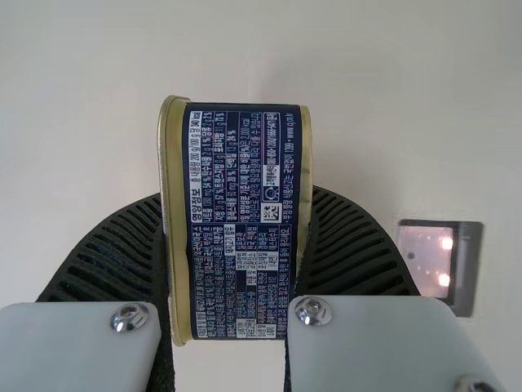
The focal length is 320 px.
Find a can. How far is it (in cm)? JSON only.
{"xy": [236, 159], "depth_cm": 9.6}
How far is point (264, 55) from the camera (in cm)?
19.8
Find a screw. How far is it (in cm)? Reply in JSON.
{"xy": [131, 316], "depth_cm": 6.1}
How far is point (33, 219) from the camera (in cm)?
21.6
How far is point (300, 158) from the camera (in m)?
0.097
